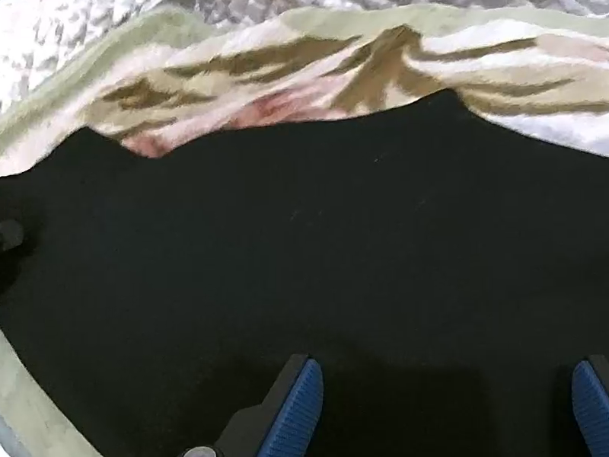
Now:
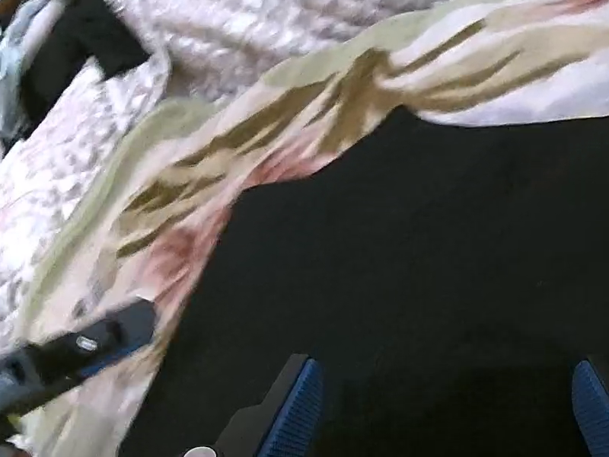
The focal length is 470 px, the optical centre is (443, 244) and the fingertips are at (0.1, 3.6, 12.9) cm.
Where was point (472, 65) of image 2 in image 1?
[517, 77]
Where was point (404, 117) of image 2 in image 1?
[450, 102]
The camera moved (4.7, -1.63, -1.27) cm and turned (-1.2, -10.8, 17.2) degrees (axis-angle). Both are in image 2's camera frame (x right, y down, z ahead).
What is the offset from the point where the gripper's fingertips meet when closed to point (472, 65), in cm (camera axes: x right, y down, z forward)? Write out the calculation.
Same point in image 1: (517, 77)
Lens distortion: small
Corrected for the turn = (517, 77) rotated by (1.2, 10.8, -17.2) degrees = (553, 31)
Disparity in x = 553 − 472 = 81 px
Pixels from centre = 553 − 443 = 110 px
Depth = (focal length × move right − pixels from centre × move ahead) ÷ disparity = (470 × 4.7 − 110 × (-1.27)) ÷ 81 = (2209 − (-139.7)) ÷ 81 = 2348.7 ÷ 81 = 29.0 cm
Right of the camera ≈ 1.9 cm
Down from the camera ≈ -11.6 cm
From the fingertips = (right, down, depth) − fingertips = (1.9, -11.6, 29.0) − (0.1, 3.6, 12.9) = (1.8, -15.2, 16.1) cm
Between the fingers? no
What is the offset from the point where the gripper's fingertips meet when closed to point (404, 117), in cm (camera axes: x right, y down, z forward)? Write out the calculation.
Same point in image 1: (450, 102)
Lens distortion: small
Corrected for the turn = (450, 102) rotated by (1.2, 10.8, -17.2) degrees = (494, 81)
Disparity in x = 494 − 404 = 90 px
Pixels from centre = 494 − 443 = 51 px
Depth = (focal length × move right − pixels from centre × move ahead) ÷ disparity = (470 × 4.7 − 51 × (-1.27)) ÷ 90 = (2209 − (-64.77)) ÷ 90 = 2273.77 ÷ 90 = 25.3 cm
Right of the camera ≈ -2.2 cm
Down from the camera ≈ -7.0 cm
From the fingertips = (right, down, depth) − fingertips = (-2.2, -7.0, 25.3) − (0.1, 3.6, 12.9) = (-2.3, -10.6, 12.4) cm
Between the fingers? no
